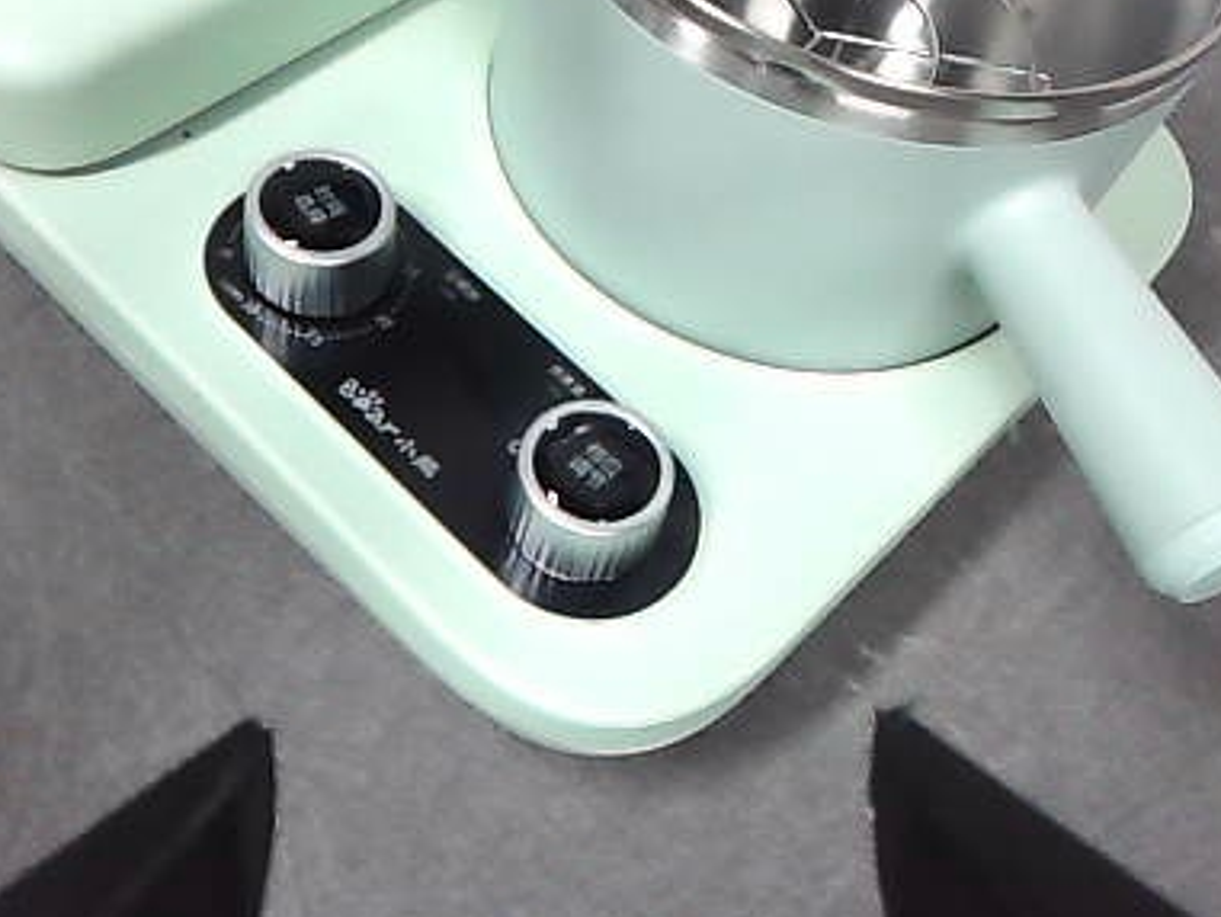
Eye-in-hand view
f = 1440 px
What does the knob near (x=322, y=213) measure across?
0.032m
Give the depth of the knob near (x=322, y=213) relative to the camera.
0.316m
